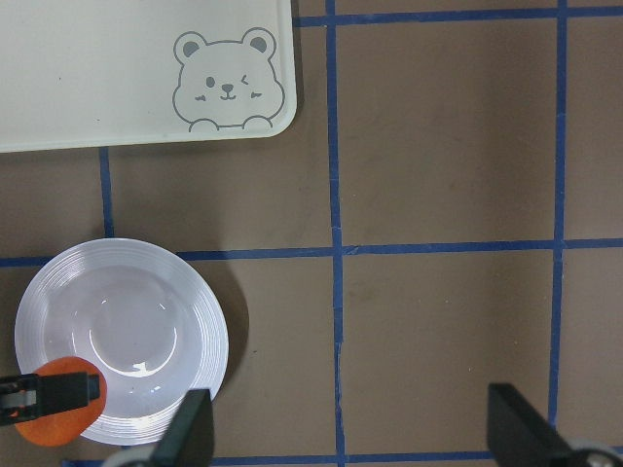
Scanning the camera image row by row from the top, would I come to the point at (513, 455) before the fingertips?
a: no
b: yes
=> a
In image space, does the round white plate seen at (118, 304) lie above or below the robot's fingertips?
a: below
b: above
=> b
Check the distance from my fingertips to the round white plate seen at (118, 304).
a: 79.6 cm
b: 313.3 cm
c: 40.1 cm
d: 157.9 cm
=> c
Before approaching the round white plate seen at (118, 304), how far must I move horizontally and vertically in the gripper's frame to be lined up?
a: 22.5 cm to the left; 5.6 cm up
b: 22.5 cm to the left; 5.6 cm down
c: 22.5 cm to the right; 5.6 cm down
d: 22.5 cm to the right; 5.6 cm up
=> b
